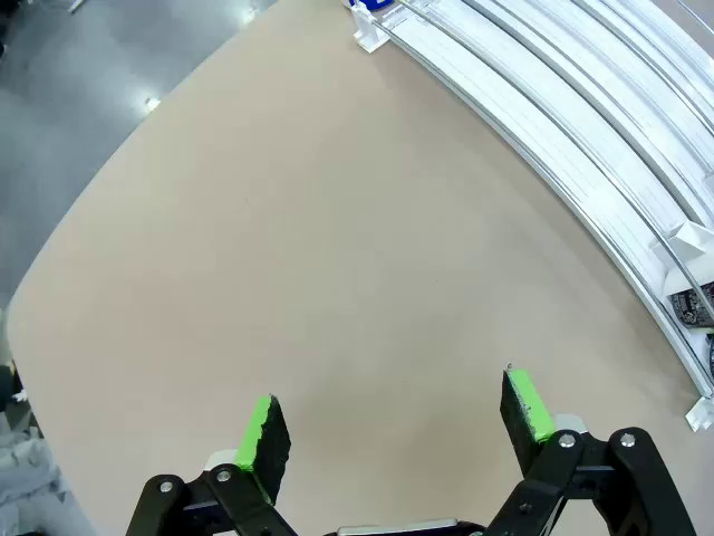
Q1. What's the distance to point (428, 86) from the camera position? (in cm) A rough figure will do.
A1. 26 centimetres

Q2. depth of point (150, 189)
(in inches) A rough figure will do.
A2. 12 inches

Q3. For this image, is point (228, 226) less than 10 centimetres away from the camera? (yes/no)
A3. no

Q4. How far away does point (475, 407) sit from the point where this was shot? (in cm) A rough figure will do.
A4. 23 centimetres

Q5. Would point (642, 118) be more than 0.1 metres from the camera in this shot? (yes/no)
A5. yes

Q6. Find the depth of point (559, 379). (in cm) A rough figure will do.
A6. 22 centimetres

